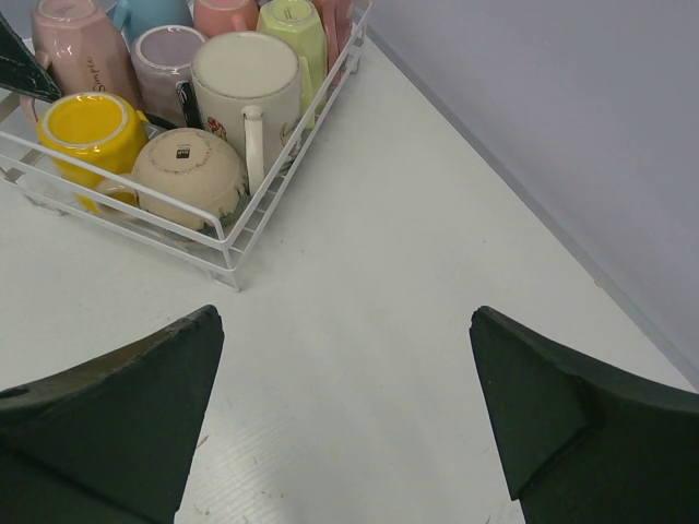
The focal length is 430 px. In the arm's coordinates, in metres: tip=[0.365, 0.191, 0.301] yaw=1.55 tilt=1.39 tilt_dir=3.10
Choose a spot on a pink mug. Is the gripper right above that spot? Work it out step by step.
Pink mug: pixel (83, 51)
Spot straight below the gripper: (313, 429)
Offset right in the image ≈ -0.230 m
Offset up in the image ≈ 0.296 m
Image right, in the arm's axes = (cos(yaw), sin(yaw)) = (cos(1.55), sin(1.55)) = (0.021, 1.000)
Image up, in the arm's axes = (-sin(yaw), cos(yaw)) = (-1.000, 0.021)
Move = offset right * image right + offset up * image up = -0.230 * (0.021, 1.000) + 0.296 * (-1.000, 0.021) = (-0.301, -0.224) m
Target = tip + move = (0.365, 0.191) + (-0.301, -0.224) = (0.064, -0.033) m
Distance to move = sqrt((-0.301)^2 + (-0.224)^2) = 0.375 m
Lined up (within 0.02 m)? 0.375 >= 0.02, so no
